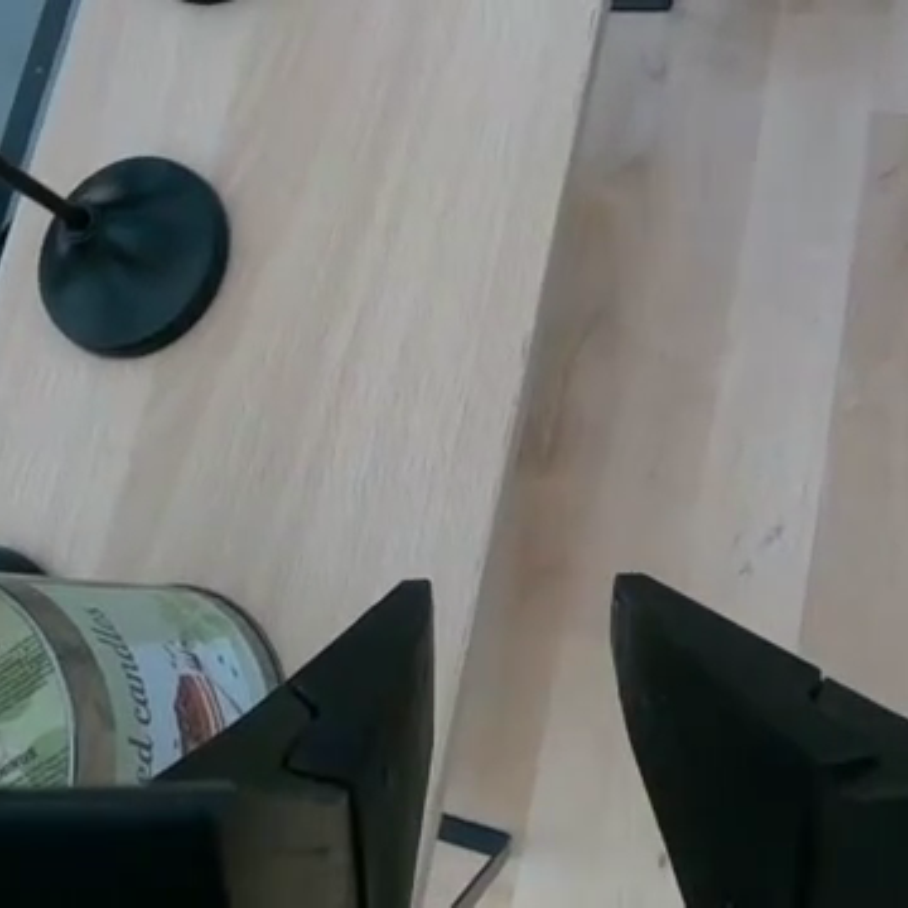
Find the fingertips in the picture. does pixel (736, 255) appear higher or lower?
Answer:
higher
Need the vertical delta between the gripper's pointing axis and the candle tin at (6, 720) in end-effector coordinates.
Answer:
5.7 centimetres down
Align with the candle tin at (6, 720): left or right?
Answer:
left
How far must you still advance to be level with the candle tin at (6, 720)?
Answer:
4.9 centimetres
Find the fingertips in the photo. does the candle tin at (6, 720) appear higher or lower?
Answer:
lower
